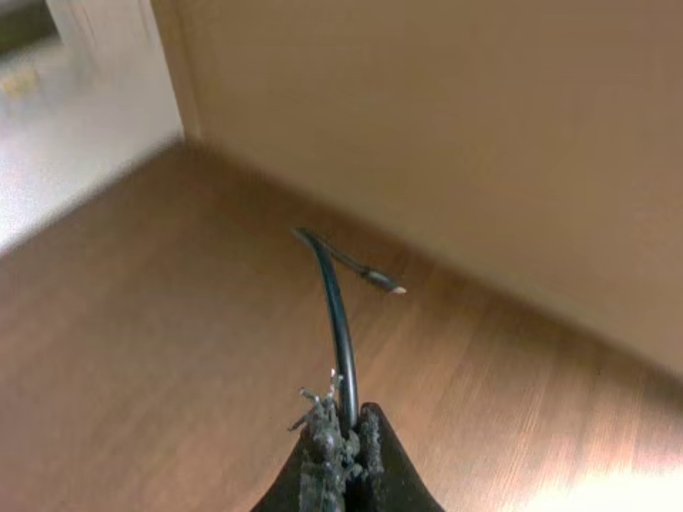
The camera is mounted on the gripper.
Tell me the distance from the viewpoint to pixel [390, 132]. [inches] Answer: 20.1
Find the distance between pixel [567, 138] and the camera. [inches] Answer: 15.9
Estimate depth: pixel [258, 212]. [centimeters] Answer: 65.1
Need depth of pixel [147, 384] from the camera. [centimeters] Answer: 47.3
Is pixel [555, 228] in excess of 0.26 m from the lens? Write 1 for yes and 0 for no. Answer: 1
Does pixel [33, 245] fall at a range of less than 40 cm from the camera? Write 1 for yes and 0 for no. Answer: 0
